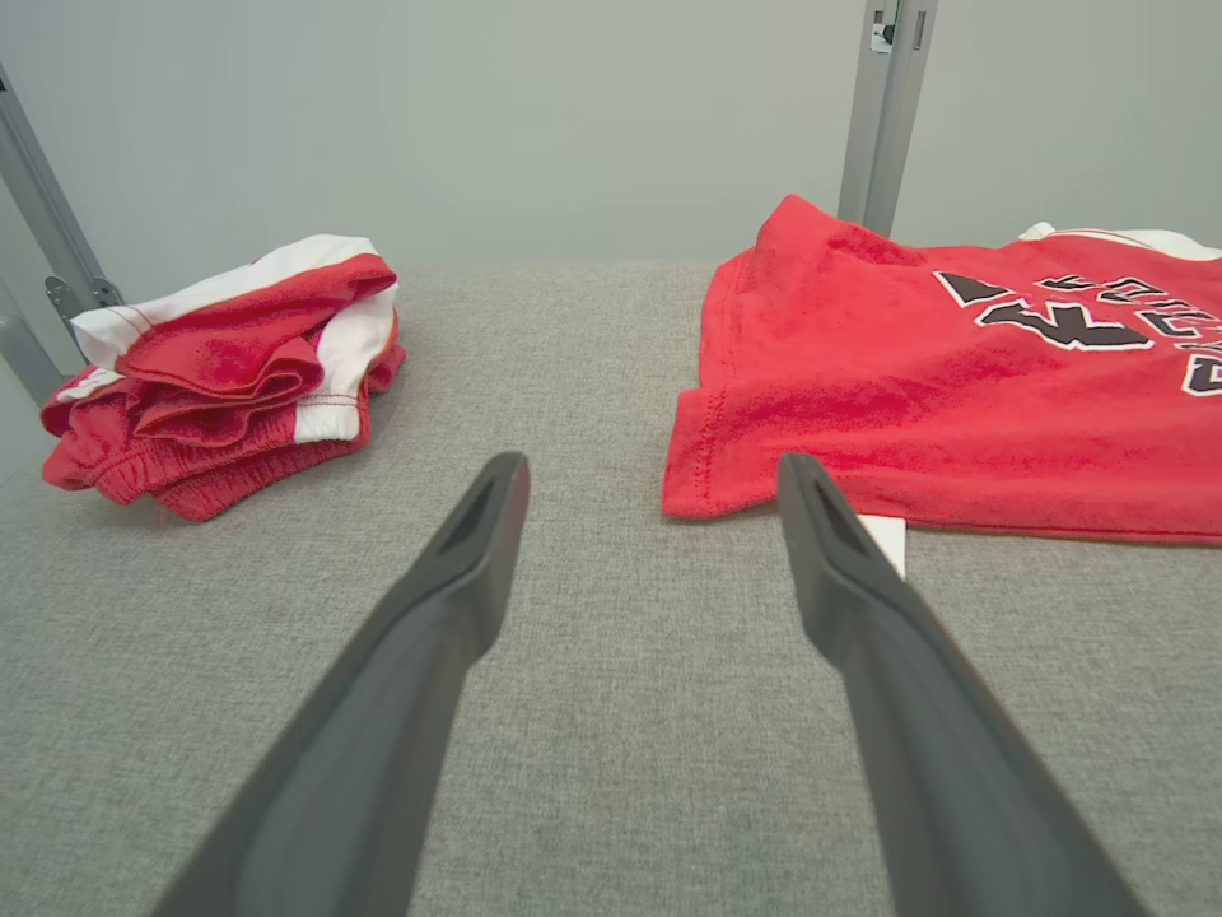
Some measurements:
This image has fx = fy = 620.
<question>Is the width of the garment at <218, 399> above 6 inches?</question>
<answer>no</answer>
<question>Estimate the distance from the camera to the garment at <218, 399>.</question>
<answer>9 inches</answer>
